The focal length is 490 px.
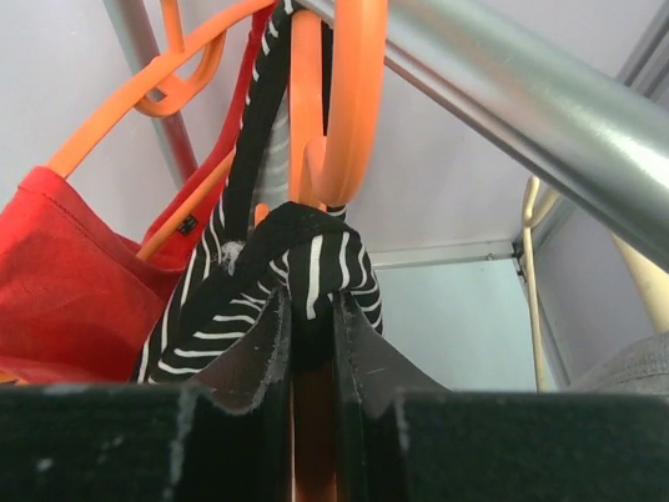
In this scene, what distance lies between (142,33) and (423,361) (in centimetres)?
50.6

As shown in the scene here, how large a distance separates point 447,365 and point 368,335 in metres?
0.565

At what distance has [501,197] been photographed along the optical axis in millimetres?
648

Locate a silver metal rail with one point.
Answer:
[513,78]

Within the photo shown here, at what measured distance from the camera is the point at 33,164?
482 mm

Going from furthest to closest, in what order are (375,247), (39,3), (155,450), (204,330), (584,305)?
1. (375,247)
2. (584,305)
3. (39,3)
4. (204,330)
5. (155,450)

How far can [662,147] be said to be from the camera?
79 mm

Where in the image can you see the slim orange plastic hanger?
[353, 89]

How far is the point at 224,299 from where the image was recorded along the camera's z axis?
6.31 inches

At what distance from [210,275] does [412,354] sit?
0.509 meters

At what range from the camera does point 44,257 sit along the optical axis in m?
0.156

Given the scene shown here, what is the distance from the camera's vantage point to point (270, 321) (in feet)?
0.361

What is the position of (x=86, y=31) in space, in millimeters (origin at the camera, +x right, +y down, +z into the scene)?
(-195, -172, 371)

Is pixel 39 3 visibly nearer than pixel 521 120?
No

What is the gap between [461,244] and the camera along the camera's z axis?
0.728 m

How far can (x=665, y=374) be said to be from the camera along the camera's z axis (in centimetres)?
13.3

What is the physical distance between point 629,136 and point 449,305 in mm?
614

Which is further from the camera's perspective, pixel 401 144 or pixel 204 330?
pixel 401 144

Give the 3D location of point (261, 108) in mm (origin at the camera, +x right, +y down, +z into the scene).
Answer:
(-25, -49, 167)
